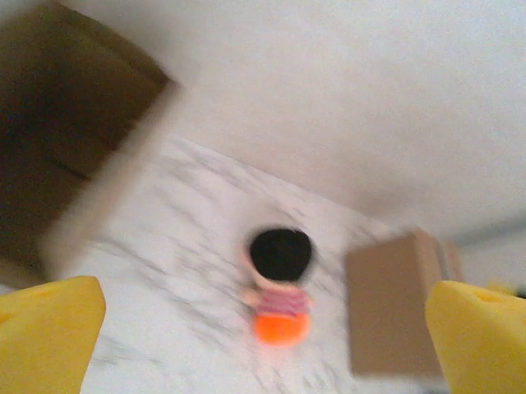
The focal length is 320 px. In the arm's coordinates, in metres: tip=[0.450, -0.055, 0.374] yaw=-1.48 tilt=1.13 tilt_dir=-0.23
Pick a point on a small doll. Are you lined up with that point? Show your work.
Small doll: pixel (278, 256)
Spot straight below the gripper: (81, 351)
Offset right in the image ≈ 0.214 m
Offset up in the image ≈ 0.133 m
Image right, in the arm's axes = (cos(yaw), sin(yaw)) = (cos(-1.48), sin(-1.48)) = (0.091, -0.996)
Image up, in the arm's axes = (-sin(yaw), cos(yaw)) = (0.996, 0.091)
Move = offset right × image right + offset up × image up = 0.214 × (0.091, -0.996) + 0.133 × (0.996, 0.091) = (0.152, -0.201) m
Target = tip + move = (0.450, -0.055) + (0.152, -0.201) = (0.602, -0.256) m
Length of the move = √(0.152² + (-0.201)²) = 0.252 m
Lined up (within 0.02 m)? 0.252 ≥ 0.02, so no
